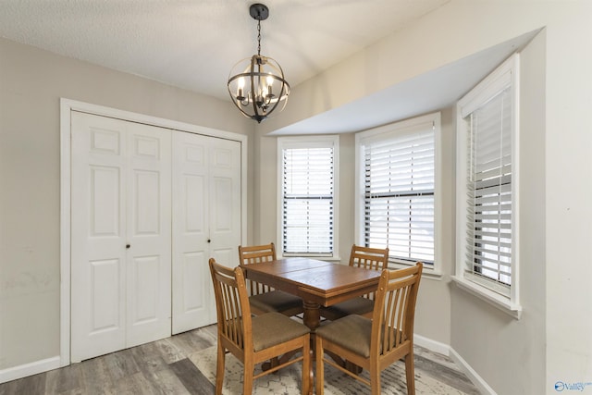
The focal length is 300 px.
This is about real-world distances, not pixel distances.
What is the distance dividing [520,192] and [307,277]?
1.45 m

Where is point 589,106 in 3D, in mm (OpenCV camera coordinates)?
(1394, -430, 1400)

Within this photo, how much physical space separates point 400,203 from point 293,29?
76.2 inches

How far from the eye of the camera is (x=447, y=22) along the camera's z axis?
1888 millimetres

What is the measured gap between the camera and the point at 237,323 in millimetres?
1815

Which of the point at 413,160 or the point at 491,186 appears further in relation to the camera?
the point at 413,160

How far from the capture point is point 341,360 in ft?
7.75

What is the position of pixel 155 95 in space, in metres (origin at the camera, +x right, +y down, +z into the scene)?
(-1.44, -1.05, 3.03)

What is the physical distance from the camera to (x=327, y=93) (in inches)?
110

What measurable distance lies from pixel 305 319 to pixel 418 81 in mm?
1938

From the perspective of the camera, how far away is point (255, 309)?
8.25ft

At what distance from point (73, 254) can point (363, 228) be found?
285cm

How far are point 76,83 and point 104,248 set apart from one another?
1.47 m

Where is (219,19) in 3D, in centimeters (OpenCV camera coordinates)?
(-53, -123, 205)

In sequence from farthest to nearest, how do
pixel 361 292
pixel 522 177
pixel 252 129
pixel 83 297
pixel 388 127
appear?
1. pixel 252 129
2. pixel 388 127
3. pixel 83 297
4. pixel 361 292
5. pixel 522 177

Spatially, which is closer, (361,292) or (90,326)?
(361,292)

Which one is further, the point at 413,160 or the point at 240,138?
the point at 240,138

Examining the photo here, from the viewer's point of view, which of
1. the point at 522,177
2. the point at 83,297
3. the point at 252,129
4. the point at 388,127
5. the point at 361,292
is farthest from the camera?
the point at 252,129

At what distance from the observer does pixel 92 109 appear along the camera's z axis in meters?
2.63

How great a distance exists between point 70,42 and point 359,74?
233 centimetres

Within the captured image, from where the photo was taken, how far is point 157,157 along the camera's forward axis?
302cm

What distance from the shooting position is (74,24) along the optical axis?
2117 millimetres

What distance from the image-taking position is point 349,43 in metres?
2.38
